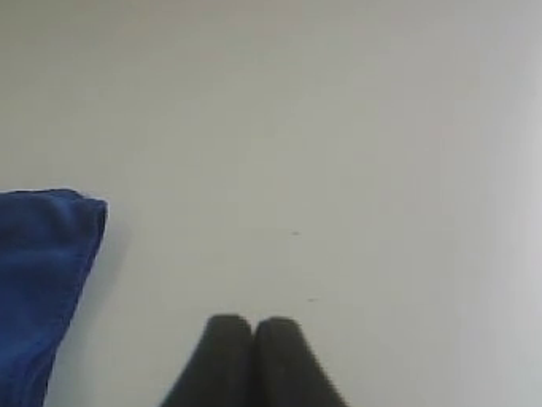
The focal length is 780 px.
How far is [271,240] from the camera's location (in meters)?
0.401

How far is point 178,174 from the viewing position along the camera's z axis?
449 millimetres

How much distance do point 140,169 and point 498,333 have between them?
0.217m

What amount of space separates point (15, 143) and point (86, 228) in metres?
0.121

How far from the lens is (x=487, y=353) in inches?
13.46

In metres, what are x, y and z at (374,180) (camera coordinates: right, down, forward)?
(0.058, -0.013, 0.444)

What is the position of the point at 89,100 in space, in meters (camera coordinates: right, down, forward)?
(-0.121, -0.069, 0.518)

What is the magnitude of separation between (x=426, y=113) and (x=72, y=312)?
0.866 feet

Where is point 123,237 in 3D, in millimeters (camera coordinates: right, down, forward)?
(-76, 18, 403)

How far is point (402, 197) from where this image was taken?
1.413ft

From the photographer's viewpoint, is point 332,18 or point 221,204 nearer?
point 221,204

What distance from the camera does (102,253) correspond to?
0.393 metres

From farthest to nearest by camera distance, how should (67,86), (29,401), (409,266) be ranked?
(67,86)
(409,266)
(29,401)

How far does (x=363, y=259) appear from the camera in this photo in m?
0.390

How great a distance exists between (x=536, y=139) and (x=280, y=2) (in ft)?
0.861

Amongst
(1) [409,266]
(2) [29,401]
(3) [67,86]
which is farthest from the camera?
(3) [67,86]

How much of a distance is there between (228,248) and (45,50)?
0.897 ft

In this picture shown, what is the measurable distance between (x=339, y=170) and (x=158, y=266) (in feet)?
0.413

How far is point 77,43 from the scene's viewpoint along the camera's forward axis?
1.928ft

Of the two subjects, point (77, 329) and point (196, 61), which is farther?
point (196, 61)

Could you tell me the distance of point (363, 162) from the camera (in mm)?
457

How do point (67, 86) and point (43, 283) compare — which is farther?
point (67, 86)

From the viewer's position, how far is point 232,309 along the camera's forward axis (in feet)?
1.187
